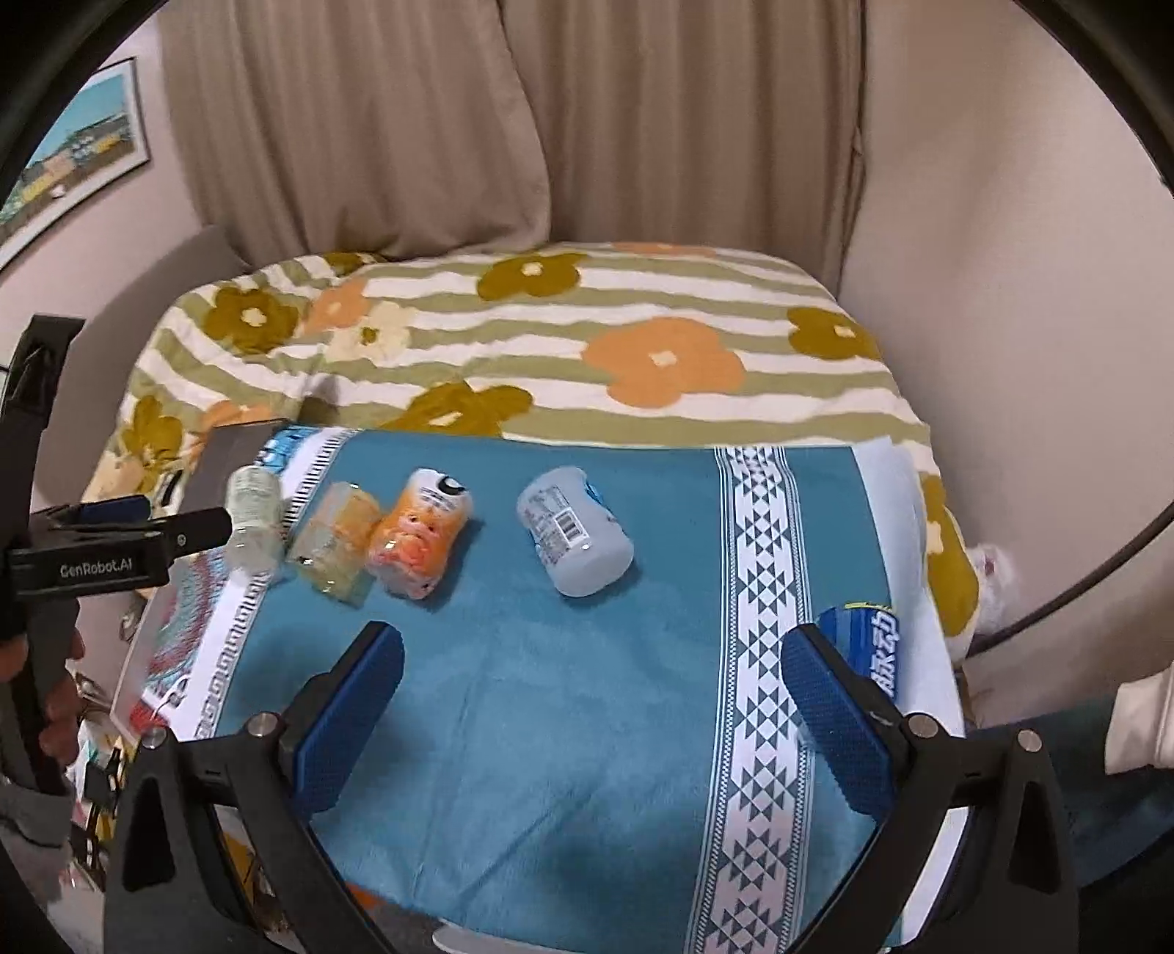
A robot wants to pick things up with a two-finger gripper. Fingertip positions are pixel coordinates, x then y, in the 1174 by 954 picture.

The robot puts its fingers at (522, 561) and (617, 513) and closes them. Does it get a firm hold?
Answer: Yes

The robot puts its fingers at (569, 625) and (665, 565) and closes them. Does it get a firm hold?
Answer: No

